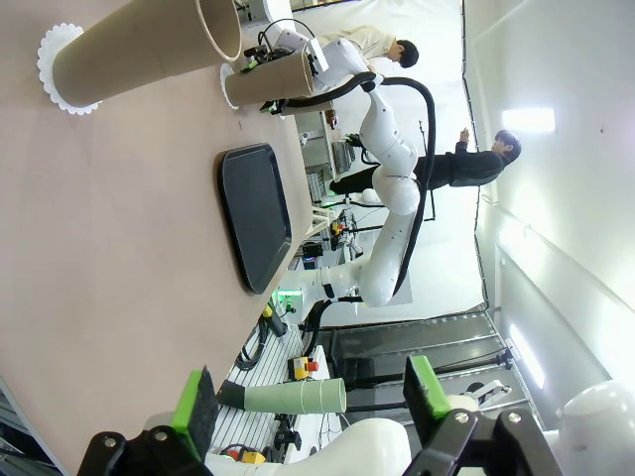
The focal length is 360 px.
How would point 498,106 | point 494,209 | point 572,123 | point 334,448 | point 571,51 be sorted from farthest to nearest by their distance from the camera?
point 494,209 → point 498,106 → point 572,123 → point 571,51 → point 334,448

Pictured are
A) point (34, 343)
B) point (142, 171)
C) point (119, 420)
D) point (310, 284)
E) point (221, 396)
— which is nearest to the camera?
point (34, 343)

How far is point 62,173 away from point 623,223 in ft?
7.71

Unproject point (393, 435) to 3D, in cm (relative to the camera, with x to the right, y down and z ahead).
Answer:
(12.1, 27.9, 46.9)

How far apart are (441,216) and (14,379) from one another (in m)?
3.39

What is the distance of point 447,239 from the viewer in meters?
3.31

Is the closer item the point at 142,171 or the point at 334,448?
the point at 142,171

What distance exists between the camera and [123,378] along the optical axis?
28.3cm

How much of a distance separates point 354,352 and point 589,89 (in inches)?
115.44

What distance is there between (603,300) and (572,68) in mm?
1476

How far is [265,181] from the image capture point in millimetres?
843

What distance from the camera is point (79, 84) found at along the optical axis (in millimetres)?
229

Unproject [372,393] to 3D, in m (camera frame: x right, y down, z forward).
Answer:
(0.560, 1.344, 3.067)

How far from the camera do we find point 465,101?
2.81 metres

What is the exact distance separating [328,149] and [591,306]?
2052mm

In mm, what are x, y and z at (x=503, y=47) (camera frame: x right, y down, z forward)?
(1575, -1627, 2340)

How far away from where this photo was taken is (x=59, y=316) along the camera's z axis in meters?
0.22

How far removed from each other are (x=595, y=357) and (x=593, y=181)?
1.17 meters

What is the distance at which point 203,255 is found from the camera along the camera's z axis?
0.49 meters

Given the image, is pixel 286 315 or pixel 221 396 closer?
pixel 221 396

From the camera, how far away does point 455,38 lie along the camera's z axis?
8.427 ft

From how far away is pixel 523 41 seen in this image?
2.05 metres

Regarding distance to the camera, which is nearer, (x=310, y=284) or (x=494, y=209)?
(x=310, y=284)
